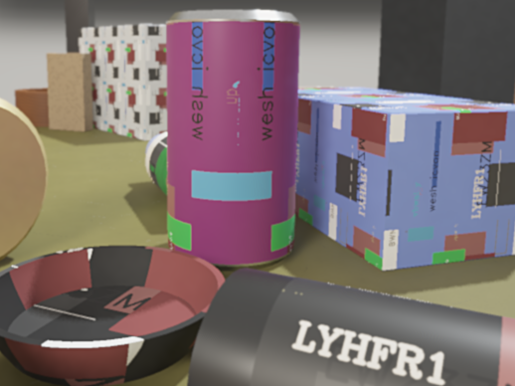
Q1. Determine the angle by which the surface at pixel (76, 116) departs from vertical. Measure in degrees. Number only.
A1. 0

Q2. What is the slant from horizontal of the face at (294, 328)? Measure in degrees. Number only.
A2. 35

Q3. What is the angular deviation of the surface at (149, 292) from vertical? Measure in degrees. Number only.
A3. 88

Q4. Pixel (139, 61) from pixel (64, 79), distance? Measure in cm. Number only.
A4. 13.7

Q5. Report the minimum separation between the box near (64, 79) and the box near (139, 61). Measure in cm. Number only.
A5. 0.9

